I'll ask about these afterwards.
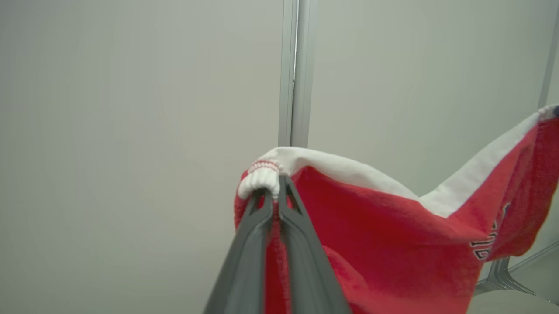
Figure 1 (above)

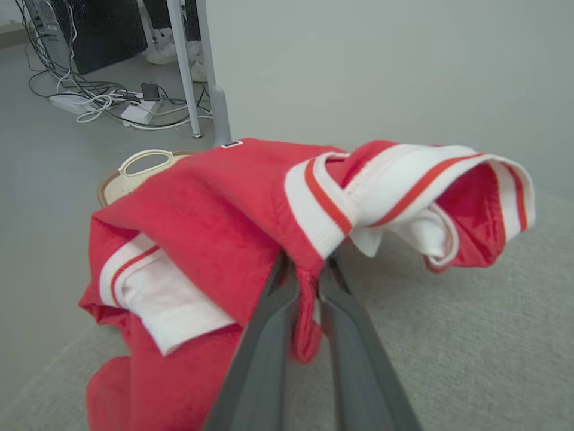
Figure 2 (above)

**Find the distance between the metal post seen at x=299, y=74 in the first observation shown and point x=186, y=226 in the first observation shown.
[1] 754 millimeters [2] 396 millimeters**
[2]

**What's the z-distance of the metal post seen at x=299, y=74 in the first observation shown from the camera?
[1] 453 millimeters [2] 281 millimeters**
[1]

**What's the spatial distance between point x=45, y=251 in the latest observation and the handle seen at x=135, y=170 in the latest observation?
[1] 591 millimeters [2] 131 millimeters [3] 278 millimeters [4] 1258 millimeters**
[3]

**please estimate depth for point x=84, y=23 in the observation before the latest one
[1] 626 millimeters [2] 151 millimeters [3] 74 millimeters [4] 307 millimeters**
[4]

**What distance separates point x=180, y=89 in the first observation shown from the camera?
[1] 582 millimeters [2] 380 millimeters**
[2]

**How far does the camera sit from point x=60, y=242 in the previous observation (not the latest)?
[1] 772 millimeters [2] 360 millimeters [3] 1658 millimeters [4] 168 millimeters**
[2]

